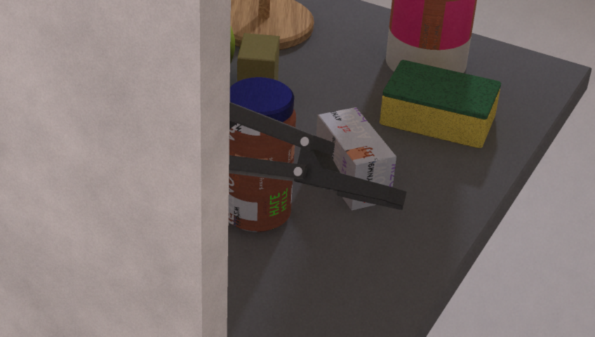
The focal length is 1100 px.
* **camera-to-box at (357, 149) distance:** 96.6 cm
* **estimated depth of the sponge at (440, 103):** 105.3 cm
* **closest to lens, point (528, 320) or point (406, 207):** point (406, 207)
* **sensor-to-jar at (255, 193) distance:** 91.6 cm
